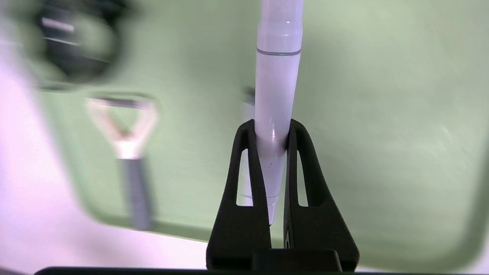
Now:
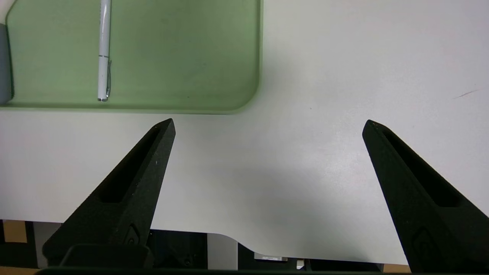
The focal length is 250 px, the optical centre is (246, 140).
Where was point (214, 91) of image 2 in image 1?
[386, 235]
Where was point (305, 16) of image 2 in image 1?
out of view
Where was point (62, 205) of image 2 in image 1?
out of view
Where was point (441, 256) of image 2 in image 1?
on the gripper
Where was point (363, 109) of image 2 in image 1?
out of view
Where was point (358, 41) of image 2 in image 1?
out of view
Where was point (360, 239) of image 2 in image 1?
out of view
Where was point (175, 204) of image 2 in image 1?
out of view
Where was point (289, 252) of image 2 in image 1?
out of view
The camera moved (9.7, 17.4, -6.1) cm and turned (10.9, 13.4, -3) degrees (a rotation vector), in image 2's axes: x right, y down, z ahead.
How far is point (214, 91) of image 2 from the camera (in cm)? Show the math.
In image 1: (386, 235)
Lens distortion: small
Without the rotation = (386, 235) rotated by (-10.9, -13.4, 3) degrees = (320, 288)
Disparity in y = 288 - 91 = 197 px
Pixels from centre = 288 - 140 = 148 px
Depth = (focal length × move down - pixels from centre × move ahead) / disparity = (250 × 17.4 - 148 × (-6.1)) / 197 = (4350 - (-902.8)) / 197 = 5252.8 / 197 = 26.7 cm
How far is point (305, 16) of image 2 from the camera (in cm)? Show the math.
In image 1: out of view, so can't triangulate
Estimated depth ≈ 25.1 cm
